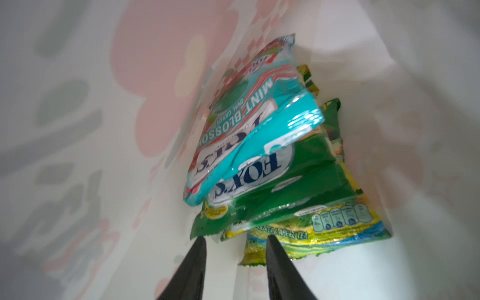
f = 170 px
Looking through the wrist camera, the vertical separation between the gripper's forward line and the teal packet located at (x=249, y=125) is 2.0 inches up.
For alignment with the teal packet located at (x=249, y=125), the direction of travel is right.
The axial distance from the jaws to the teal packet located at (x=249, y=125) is 1.9 inches.
